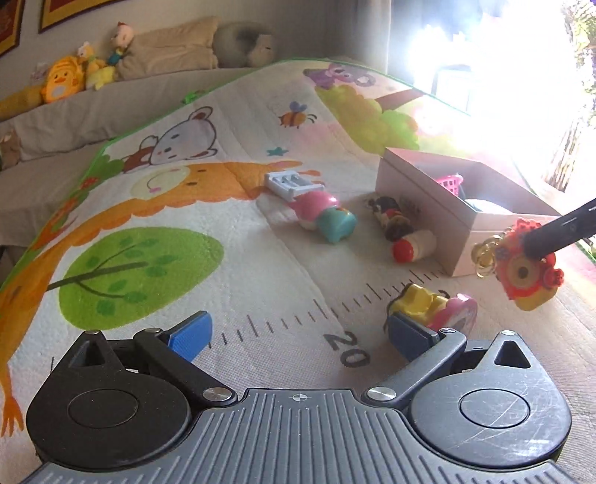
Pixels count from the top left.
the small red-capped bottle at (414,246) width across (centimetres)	3
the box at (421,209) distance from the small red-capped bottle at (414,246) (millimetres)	65
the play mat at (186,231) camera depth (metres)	0.27
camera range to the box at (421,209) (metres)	0.28
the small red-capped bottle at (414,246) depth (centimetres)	24
